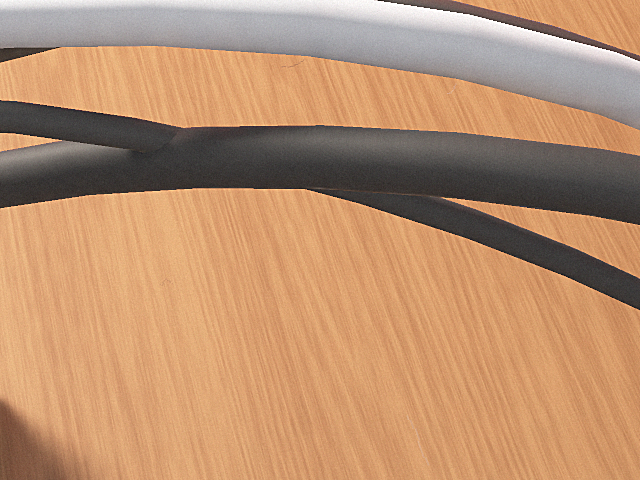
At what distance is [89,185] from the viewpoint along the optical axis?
291 mm

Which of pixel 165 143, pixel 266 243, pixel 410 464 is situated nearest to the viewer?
pixel 165 143

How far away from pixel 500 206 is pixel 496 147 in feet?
1.032

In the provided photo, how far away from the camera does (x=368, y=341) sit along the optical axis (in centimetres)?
52.7

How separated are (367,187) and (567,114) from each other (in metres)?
0.349

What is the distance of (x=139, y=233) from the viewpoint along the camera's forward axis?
1.810 feet

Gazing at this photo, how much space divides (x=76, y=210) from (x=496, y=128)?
16.6 cm

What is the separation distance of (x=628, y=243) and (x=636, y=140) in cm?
5.3

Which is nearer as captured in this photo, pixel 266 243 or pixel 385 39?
pixel 385 39

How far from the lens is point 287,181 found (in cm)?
27.0

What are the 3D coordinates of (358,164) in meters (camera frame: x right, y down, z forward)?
(0.007, -0.013, 0.263)

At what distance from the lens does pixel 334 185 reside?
267 mm

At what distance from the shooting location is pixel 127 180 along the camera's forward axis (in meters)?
0.285

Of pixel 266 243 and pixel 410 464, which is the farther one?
pixel 266 243

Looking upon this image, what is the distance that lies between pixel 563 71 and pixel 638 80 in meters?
0.014

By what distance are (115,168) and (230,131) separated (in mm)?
25

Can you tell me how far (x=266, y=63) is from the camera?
60.9 centimetres

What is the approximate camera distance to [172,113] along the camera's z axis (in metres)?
0.590

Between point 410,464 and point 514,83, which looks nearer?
point 514,83

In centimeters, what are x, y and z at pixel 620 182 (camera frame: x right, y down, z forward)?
(4.9, -0.9, 24.9)

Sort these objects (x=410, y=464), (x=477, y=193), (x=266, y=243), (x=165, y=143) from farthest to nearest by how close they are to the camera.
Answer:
(x=266, y=243), (x=410, y=464), (x=165, y=143), (x=477, y=193)

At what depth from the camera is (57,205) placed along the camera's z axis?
55.8 centimetres

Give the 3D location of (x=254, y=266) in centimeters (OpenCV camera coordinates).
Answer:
(-2.4, 1.0, 54.5)
